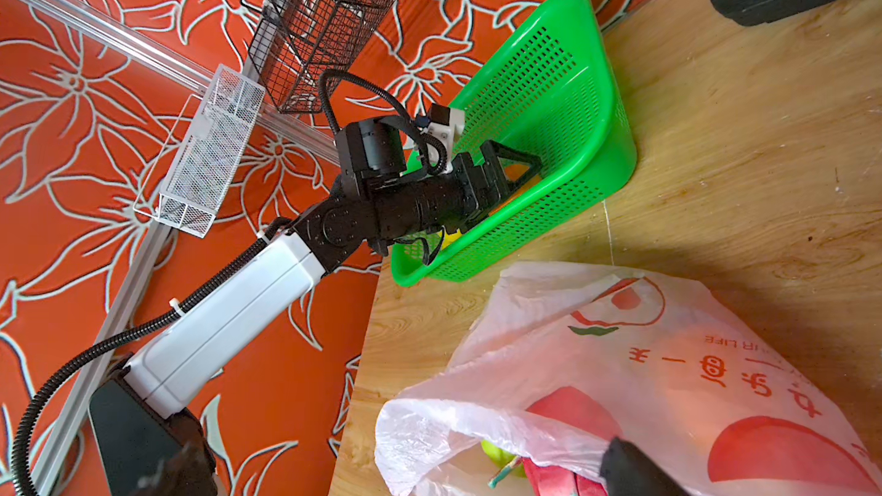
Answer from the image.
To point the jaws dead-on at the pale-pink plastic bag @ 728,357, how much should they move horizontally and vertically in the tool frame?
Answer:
Right: 18.6 centimetres, then down: 8.2 centimetres.
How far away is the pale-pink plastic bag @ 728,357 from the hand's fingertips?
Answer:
23.5 centimetres.
